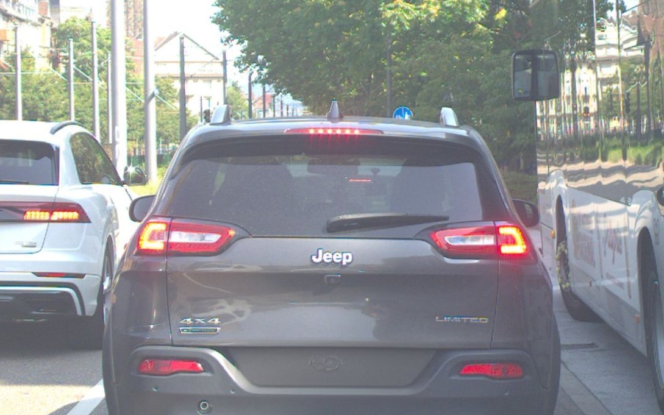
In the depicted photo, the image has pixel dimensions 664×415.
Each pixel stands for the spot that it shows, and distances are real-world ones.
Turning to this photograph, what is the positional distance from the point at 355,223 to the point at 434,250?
0.32 metres

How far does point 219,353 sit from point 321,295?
45cm

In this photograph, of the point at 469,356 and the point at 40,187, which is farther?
the point at 40,187

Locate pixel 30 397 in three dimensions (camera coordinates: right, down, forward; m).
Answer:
(-1.81, 1.13, 12.54)

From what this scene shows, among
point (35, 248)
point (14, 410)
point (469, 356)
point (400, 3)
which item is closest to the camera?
point (469, 356)

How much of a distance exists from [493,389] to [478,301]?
0.33 metres

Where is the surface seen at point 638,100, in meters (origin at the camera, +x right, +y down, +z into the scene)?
(1.17, -0.40, 7.95)

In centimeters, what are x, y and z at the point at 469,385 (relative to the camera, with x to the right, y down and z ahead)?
(51, 66, 783)

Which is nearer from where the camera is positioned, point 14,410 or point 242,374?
point 242,374

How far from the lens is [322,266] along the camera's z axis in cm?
783

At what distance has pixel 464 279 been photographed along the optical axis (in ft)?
25.7

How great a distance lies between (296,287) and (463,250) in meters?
0.65

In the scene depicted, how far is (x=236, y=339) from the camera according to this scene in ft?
25.8

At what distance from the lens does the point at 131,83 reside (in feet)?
153

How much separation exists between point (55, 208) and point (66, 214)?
0.34 feet

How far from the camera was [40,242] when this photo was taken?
1432cm

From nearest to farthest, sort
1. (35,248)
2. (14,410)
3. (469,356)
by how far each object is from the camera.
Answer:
(469,356)
(14,410)
(35,248)

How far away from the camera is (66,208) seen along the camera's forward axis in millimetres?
14451

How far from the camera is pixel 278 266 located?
7.83 m

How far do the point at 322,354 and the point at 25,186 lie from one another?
6.91m

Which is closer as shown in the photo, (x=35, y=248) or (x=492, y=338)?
(x=492, y=338)

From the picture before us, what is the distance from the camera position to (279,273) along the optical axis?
25.7 feet

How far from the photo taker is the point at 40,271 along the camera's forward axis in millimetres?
14271
